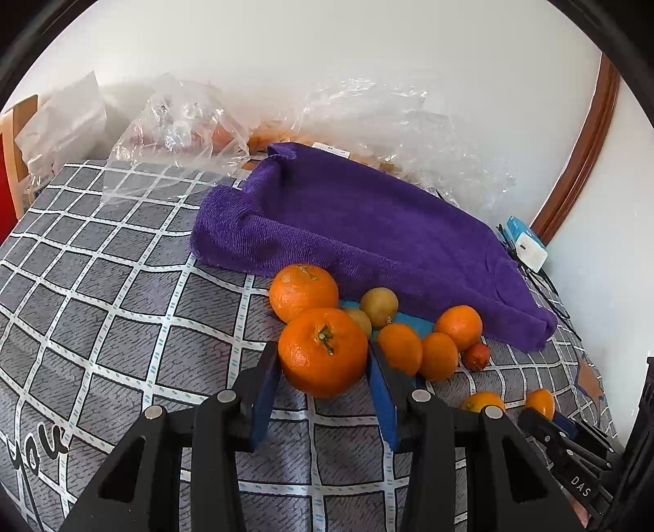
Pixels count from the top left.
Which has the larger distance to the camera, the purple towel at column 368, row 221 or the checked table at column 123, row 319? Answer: The purple towel
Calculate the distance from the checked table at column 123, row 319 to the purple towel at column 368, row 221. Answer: 24.2 cm
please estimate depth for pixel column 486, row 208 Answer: 41.5 cm
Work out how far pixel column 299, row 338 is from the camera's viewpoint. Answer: 10.2 cm
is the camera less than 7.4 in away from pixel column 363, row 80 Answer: Nope
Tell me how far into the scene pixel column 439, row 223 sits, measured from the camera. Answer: 33.0 cm
